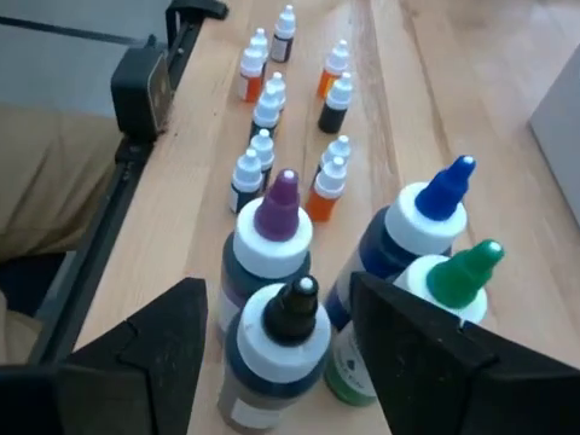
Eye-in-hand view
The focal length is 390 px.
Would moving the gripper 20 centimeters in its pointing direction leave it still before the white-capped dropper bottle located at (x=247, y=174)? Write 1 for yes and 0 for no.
0
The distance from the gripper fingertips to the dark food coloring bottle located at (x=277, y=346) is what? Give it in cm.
~1.6 centimeters
